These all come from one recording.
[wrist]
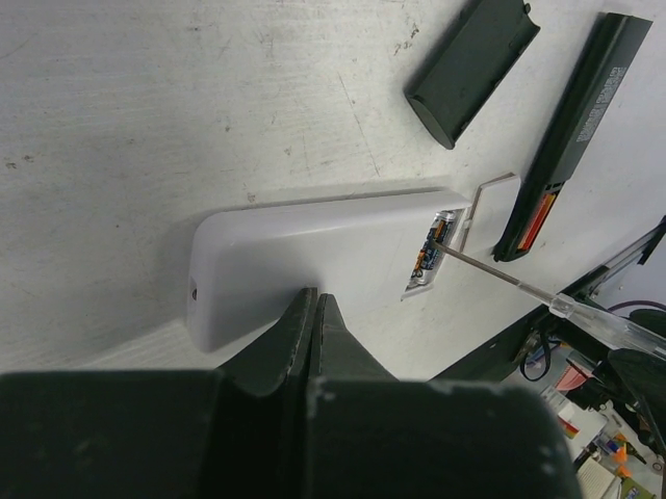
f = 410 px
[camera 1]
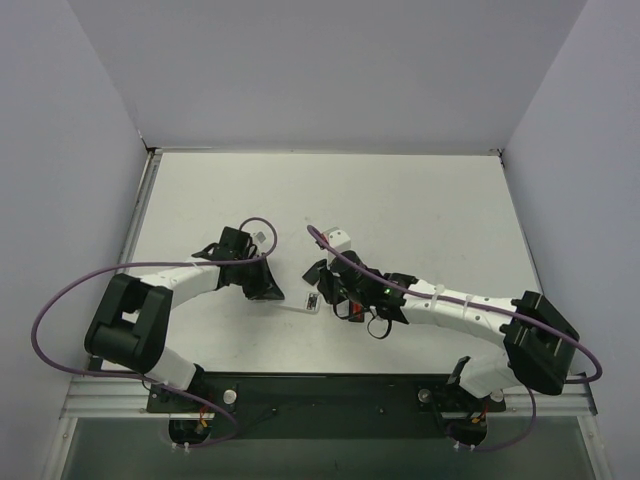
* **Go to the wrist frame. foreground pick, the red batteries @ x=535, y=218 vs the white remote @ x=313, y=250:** white remote
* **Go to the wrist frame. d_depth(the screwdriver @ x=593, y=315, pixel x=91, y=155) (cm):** 6.4
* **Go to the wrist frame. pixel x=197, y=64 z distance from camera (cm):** 10.1
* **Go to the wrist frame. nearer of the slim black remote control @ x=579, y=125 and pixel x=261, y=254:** pixel x=261, y=254
